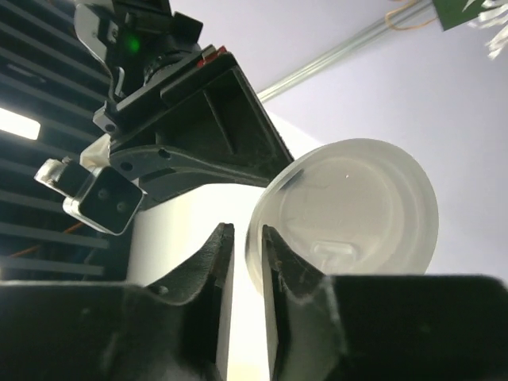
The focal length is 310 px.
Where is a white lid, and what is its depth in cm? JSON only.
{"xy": [353, 205], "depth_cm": 16.5}
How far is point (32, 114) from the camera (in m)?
2.749
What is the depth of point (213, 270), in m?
0.089
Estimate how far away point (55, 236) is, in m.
2.637
